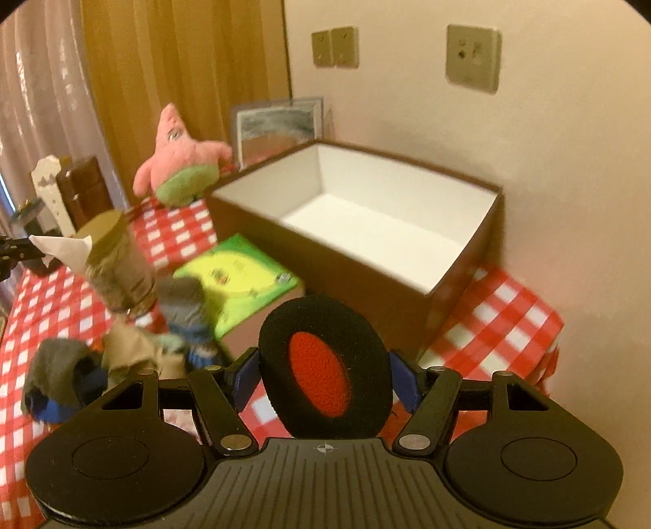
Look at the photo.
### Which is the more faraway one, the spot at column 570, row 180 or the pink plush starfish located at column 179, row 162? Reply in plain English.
My answer is the pink plush starfish located at column 179, row 162.

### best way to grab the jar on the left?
Grip around its body, keep it upright.

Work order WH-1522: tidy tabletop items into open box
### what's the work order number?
The work order number is WH-1522.

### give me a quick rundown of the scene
A table with a checked red and white cloth sits in a corner against a pale wall. On it are a large open box with a white interior, a pink starfish plush, a lidded jar, a bright green flat item and some bunched-up fabric. A dark gripper with a black and red round pad fills the bottom of the view.

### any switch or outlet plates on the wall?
Yes, there are.

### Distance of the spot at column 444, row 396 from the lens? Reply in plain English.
7.6 cm, roughly.

